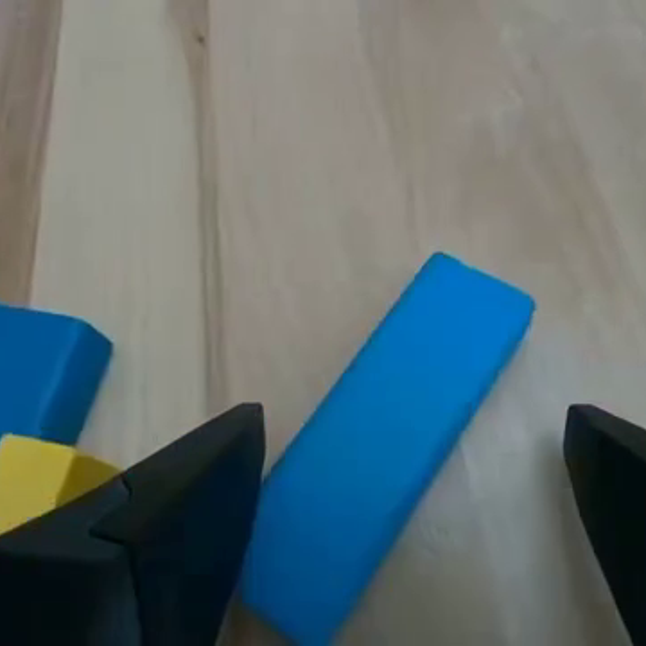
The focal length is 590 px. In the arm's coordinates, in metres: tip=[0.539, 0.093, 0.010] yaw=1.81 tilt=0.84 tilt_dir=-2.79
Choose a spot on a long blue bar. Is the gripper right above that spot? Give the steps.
Long blue bar: at (390, 442)
Spot straight below the gripper: (420, 425)
Error right in the picture ≈ -0.005 m
Error up in the picture ≈ -0.004 m
Picture right, in the arm's axes = (cos(yaw), sin(yaw)) = (cos(1.81), sin(1.81)) = (-0.237, 0.972)
Picture up, in the arm's axes = (-sin(yaw), cos(yaw)) = (-0.972, -0.237)
Move = error right · picture right + error up · picture up = -0.005 · (-0.237, 0.972) + (-0.004) · (-0.972, -0.237) = (0.005, -0.004) m
Goal = tip + move = (0.539, 0.093) + (0.005, -0.004) = (0.544, 0.089) m
Distance to move = √(0.005² + (-0.004)²) = 0.006 m
Lined up (within 0.02 m)? 0.006 < 0.02, so yes
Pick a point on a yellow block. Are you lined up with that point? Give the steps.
Yellow block: at (33, 485)
Spot straight below the gripper: (420, 425)
Error right in the picture ≈ -0.064 m
Error up in the picture ≈ -0.012 m
Picture right, in the arm's axes = (cos(yaw), sin(yaw)) = (cos(1.81), sin(1.81)) = (-0.237, 0.972)
Picture up, in the arm's axes = (-sin(yaw), cos(yaw)) = (-0.972, -0.237)
Move = error right · picture right + error up · picture up = -0.064 · (-0.237, 0.972) + (-0.012) · (-0.972, -0.237) = (0.027, -0.059) m
Goal = tip + move = (0.539, 0.093) + (0.027, -0.059) = (0.566, 0.034) m
Distance to move = √(0.027² + (-0.059)²) = 0.065 m
Lined up (within 0.02 m)? 0.065 ≥ 0.02, so no
